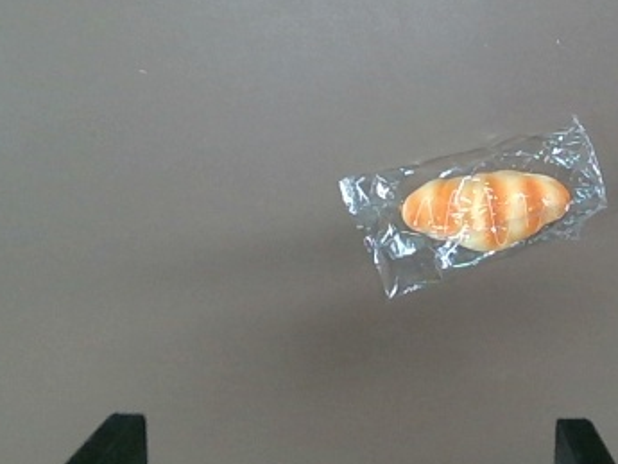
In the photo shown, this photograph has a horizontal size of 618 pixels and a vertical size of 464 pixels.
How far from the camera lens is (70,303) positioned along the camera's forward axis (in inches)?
24.19

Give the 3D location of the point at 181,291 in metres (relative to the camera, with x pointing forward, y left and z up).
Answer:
(0.601, 0.103, -0.048)

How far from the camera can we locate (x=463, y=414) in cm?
60.2

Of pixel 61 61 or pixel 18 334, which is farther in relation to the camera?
pixel 18 334

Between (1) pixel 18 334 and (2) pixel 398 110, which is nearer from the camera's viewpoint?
(2) pixel 398 110

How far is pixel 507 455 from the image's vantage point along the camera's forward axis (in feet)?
1.986

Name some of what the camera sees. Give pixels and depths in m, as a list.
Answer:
- wrapped bread roll (482, 208): 0.534 m

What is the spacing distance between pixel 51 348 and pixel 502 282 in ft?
1.258

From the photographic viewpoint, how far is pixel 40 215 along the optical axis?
0.600 metres

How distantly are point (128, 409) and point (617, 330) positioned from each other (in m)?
0.421

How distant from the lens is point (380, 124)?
1.814 ft

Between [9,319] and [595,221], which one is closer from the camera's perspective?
[595,221]

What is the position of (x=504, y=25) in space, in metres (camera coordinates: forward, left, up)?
(0.523, -0.154, 0.162)

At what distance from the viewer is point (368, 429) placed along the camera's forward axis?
612 mm

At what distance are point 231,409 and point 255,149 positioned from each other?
0.223 m

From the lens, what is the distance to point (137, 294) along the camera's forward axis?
0.606 metres

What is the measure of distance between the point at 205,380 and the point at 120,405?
2.97 inches

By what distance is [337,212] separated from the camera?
57.4cm
